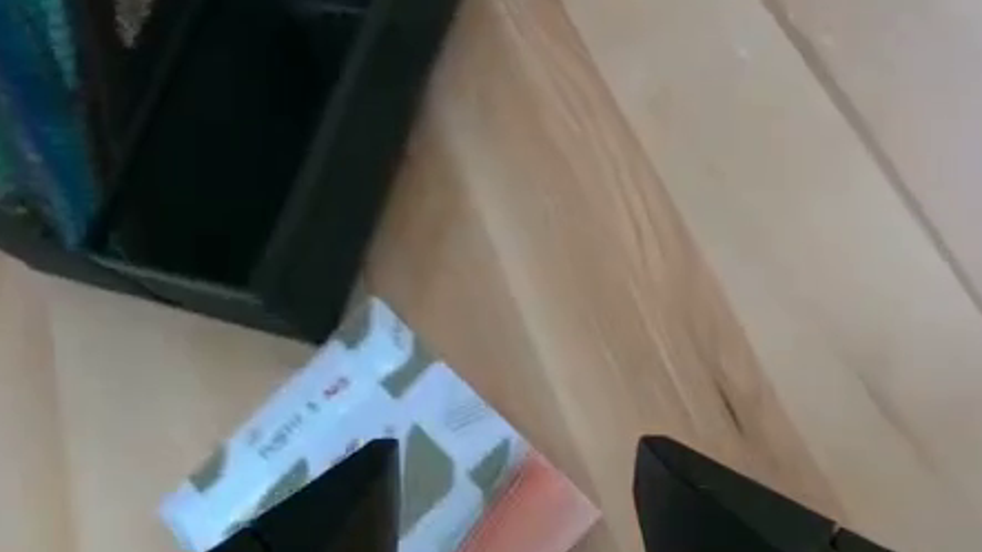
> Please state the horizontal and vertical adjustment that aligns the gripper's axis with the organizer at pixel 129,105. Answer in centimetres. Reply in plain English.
It's 9 cm left and 5 cm up.
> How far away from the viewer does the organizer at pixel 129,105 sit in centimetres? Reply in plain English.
Around 18 cm.
